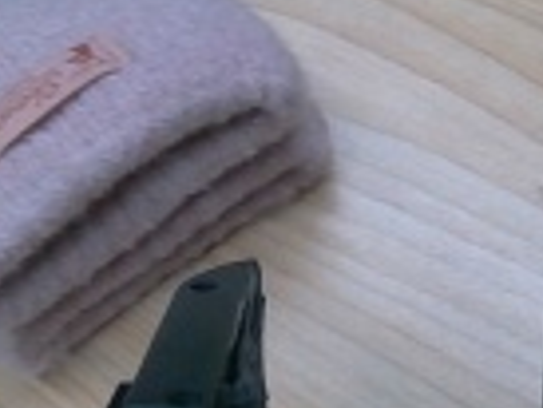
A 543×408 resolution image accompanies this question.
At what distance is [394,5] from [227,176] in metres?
0.07

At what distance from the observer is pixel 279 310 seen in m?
0.17

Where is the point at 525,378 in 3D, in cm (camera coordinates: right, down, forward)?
(4.7, 3.3, 15.6)

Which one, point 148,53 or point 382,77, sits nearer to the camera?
point 148,53

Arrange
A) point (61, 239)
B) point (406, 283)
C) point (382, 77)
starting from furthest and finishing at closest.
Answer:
point (382, 77) > point (406, 283) > point (61, 239)

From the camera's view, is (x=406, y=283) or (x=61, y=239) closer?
(x=61, y=239)

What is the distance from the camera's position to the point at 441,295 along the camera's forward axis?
166 millimetres

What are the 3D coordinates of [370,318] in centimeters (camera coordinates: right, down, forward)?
(1.9, 2.2, 16.5)

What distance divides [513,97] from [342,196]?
0.04 metres

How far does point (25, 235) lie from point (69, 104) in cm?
2.4

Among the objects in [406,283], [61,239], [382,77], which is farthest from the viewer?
[382,77]

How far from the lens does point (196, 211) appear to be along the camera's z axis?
0.16 metres

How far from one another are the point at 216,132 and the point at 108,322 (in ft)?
0.15

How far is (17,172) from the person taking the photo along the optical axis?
0.469 ft

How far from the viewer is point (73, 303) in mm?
156

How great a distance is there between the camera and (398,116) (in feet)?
0.61

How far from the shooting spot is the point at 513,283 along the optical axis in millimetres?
166

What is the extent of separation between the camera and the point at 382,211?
17.6 centimetres

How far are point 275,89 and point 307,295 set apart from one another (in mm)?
41

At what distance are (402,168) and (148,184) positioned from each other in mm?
57

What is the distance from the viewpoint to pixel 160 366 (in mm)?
79

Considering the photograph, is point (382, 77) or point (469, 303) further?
point (382, 77)

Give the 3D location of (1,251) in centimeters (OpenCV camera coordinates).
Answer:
(-4.2, 0.8, 13.8)
